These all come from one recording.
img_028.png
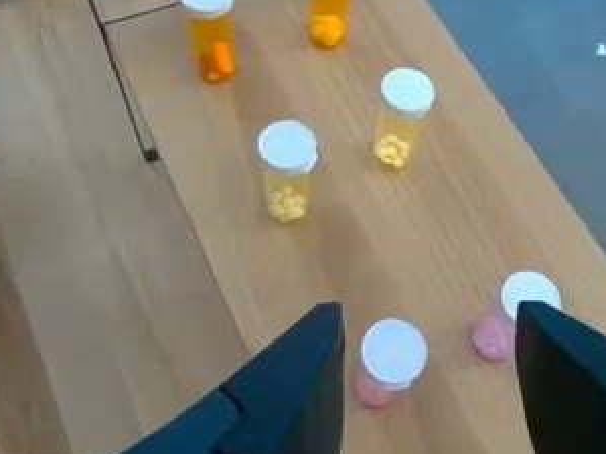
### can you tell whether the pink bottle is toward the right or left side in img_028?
right

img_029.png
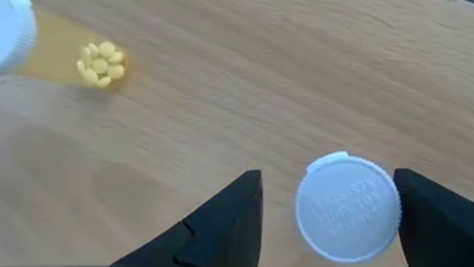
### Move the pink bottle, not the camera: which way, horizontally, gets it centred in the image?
left

